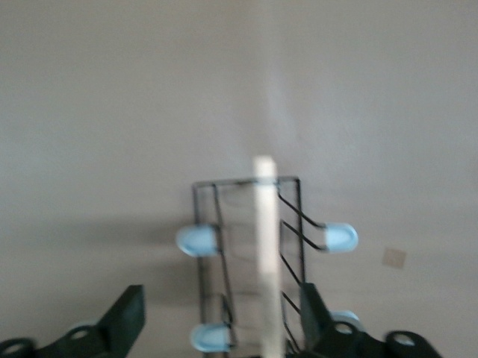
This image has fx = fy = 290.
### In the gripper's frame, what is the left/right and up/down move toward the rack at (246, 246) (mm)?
Right 17 millimetres; down 36 millimetres

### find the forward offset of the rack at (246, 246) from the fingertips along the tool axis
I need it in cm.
19.8 centimetres

